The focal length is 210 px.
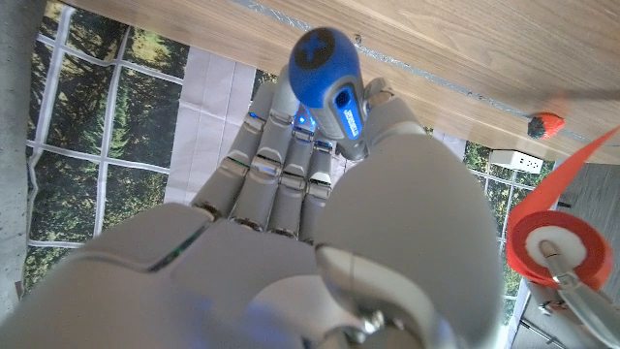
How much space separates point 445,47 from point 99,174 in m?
0.70

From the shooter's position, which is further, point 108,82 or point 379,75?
point 108,82

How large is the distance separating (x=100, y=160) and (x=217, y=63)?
0.33 metres

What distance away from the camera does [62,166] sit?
1.524 feet

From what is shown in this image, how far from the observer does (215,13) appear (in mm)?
336

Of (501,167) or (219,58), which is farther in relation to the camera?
(501,167)

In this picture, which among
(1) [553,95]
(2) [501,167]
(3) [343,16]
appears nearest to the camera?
(3) [343,16]

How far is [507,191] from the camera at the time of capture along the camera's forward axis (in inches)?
31.84

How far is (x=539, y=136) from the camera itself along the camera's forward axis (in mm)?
404

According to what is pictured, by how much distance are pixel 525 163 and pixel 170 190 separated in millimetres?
1079

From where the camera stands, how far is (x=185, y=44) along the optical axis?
1.608ft

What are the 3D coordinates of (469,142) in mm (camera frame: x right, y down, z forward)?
(539, -128, 746)

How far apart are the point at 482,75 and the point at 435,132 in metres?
0.40

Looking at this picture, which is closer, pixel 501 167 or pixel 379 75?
pixel 379 75

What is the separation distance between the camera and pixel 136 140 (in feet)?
1.62

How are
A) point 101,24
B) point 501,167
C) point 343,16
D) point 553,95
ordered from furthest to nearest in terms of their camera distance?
point 501,167 > point 101,24 > point 553,95 > point 343,16

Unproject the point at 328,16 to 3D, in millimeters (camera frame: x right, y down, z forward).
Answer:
(19, -198, 279)

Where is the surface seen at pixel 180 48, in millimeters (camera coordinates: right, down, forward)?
(-309, -285, 499)

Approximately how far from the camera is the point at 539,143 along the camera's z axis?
22.74 inches

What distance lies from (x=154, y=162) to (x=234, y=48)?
310 mm

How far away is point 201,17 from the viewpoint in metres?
0.36

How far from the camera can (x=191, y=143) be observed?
20.83 inches

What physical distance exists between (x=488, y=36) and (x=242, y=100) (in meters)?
0.48
